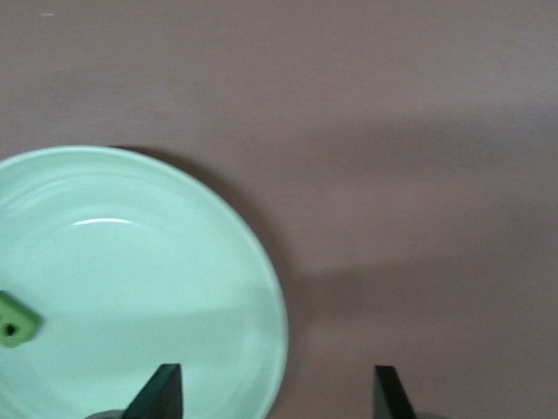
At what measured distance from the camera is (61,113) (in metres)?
0.244

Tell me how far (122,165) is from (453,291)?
20.0cm

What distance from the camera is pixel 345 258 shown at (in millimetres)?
253

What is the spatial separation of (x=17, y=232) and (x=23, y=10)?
0.116 metres

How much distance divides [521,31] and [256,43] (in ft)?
0.469

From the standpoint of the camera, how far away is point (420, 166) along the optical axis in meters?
0.245

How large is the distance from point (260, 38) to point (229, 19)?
18 millimetres

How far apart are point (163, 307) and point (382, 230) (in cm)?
13.4

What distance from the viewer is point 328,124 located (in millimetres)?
242

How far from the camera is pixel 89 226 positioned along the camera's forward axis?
0.815 ft

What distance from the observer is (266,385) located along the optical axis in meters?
0.241

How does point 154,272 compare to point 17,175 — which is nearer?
point 17,175

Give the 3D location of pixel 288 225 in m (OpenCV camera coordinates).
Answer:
(0.006, 0.009, 0.251)

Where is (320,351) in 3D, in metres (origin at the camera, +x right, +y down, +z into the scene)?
(0.025, 0.087, 0.262)

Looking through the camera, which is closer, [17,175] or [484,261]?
[17,175]

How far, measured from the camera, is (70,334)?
25.8cm

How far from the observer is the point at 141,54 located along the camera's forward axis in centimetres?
23.9

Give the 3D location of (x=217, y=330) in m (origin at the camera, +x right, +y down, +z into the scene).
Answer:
(-0.036, 0.071, 0.256)

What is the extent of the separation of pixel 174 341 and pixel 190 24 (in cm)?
17.6

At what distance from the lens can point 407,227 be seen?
9.84 inches
